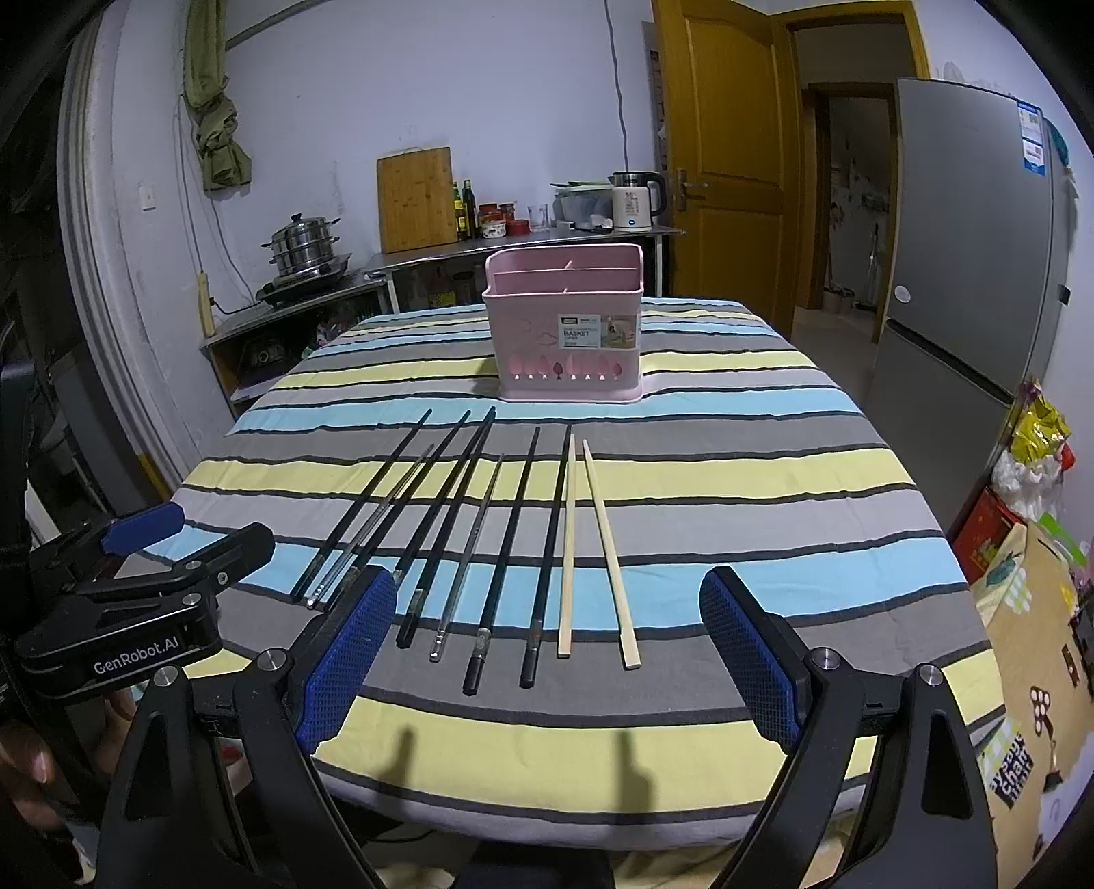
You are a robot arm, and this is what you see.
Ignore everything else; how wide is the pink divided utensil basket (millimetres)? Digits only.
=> 139
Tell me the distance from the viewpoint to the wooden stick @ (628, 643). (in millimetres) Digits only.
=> 203
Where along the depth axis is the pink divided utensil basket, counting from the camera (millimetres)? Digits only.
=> 355
